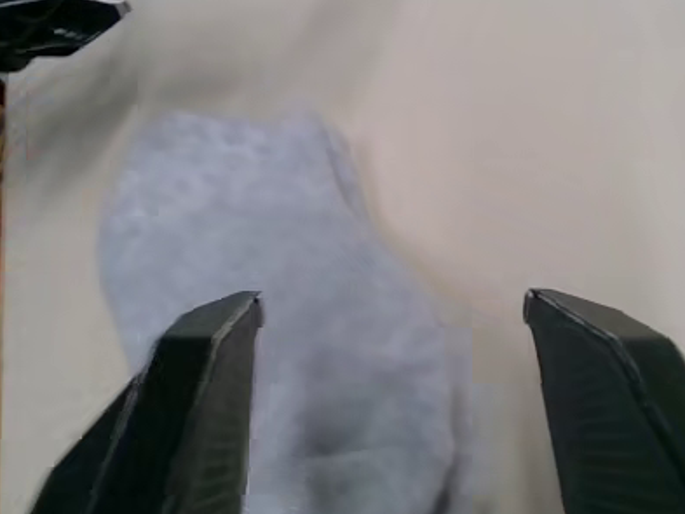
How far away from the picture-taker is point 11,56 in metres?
0.244

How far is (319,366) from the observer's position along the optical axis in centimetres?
14.3

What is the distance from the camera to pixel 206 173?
0.219 m

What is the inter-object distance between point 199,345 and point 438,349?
0.073m

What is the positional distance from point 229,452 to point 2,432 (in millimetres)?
187

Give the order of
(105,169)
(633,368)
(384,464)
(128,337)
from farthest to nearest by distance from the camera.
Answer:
(105,169) > (128,337) > (384,464) > (633,368)

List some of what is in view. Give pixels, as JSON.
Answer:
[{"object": "socks", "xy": [276, 351]}]

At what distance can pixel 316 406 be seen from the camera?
138mm

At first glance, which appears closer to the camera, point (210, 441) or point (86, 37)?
point (210, 441)

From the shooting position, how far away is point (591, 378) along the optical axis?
7.8 cm

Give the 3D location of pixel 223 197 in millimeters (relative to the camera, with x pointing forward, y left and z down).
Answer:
(207, 35, -18)

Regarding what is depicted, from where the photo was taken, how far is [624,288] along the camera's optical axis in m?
0.148

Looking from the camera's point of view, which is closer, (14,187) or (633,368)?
(633,368)

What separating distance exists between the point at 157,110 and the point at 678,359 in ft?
0.938

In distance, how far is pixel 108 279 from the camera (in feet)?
0.709

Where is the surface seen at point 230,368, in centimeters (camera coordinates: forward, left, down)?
(8.1, 1.3, 1.3)

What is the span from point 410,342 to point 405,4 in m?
0.178

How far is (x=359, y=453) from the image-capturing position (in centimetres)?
12.9
